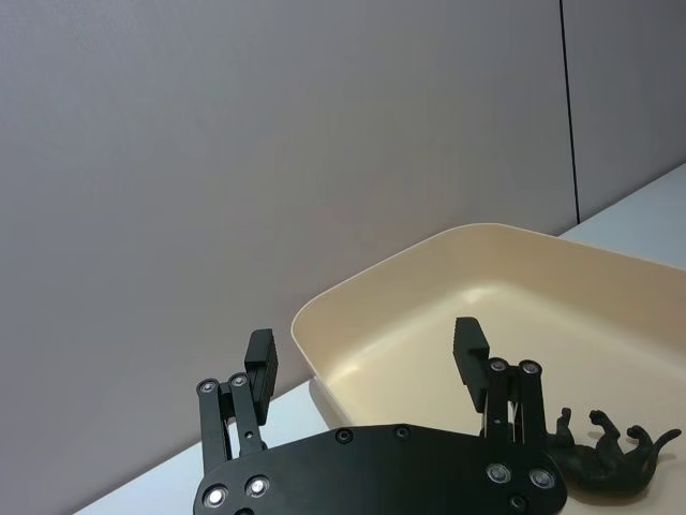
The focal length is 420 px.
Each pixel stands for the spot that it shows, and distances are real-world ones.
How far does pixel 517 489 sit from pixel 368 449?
0.128 feet

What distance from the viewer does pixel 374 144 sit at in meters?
0.393

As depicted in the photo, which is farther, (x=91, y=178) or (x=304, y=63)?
(x=304, y=63)

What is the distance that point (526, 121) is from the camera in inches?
18.60

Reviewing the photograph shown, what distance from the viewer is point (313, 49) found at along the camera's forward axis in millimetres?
345

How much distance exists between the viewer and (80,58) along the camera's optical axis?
0.276 metres

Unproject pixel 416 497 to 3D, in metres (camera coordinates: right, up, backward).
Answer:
(0.018, -0.061, -0.105)

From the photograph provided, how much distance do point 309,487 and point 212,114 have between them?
28.6 cm

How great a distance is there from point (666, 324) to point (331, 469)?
315mm

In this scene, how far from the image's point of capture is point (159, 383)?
355 mm

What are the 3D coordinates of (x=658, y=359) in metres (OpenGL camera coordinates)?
(0.239, -0.083, -0.319)

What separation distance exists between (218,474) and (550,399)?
0.286 m

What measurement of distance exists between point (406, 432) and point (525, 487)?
33 millimetres

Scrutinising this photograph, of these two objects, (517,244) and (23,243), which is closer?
(23,243)

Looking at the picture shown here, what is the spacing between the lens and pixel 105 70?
0.930ft

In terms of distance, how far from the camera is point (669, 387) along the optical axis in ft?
0.987

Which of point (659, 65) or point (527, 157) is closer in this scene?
point (527, 157)

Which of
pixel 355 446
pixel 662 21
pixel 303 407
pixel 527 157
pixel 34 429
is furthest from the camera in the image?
pixel 662 21

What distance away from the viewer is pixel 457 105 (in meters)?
0.424

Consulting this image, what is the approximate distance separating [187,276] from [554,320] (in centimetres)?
33.2

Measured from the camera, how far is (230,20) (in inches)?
12.27

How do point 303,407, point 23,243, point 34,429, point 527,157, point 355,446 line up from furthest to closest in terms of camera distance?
point 527,157 > point 303,407 > point 34,429 > point 23,243 > point 355,446

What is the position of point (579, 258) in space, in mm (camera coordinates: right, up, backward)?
(201, -6, -360)
